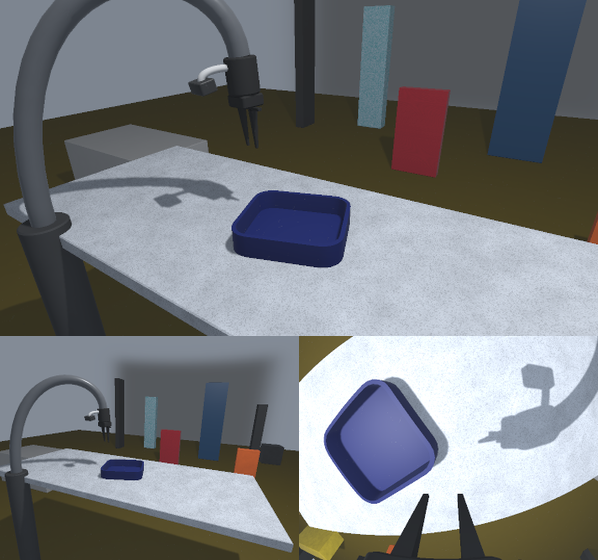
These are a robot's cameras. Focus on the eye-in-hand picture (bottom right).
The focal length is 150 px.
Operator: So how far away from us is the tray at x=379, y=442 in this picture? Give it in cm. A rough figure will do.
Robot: 28 cm
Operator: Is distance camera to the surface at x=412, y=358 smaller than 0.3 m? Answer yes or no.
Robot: yes
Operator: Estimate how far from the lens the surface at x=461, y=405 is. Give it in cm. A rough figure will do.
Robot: 26 cm
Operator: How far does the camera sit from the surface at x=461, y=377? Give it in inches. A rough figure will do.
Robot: 9 in
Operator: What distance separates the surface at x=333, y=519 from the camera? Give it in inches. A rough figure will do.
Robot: 15 in
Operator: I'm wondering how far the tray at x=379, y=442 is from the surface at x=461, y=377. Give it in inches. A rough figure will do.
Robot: 8 in
